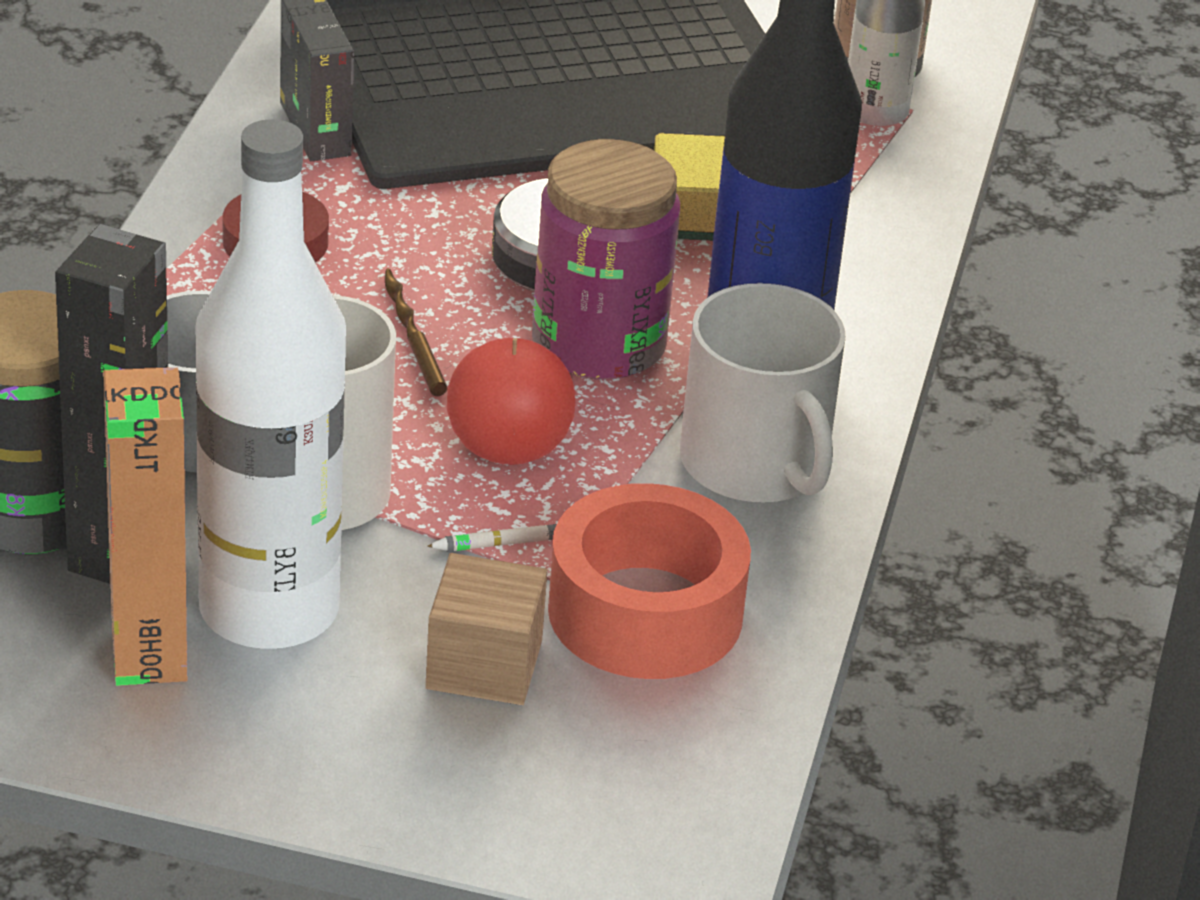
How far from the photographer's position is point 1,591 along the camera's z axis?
5.922 feet

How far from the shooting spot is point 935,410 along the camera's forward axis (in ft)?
9.88

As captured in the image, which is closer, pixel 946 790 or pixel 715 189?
pixel 715 189

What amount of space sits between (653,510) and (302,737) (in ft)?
0.78

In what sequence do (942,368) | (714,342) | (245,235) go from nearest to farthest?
(245,235) < (714,342) < (942,368)

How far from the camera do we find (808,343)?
192.8 cm

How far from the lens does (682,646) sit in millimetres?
1774

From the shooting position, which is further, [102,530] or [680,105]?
[680,105]

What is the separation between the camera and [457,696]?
69.45 inches

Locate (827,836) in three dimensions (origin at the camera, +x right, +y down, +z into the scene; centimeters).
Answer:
(17.6, 29.8, 257.8)

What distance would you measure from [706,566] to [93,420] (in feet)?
1.13

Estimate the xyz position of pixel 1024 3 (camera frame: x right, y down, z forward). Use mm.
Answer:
(300, -316, 2364)

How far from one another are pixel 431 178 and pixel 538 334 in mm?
191

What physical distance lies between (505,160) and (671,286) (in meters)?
0.22

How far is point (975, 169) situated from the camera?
7.195 feet

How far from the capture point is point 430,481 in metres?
1.90

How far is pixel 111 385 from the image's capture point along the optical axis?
65.56 inches
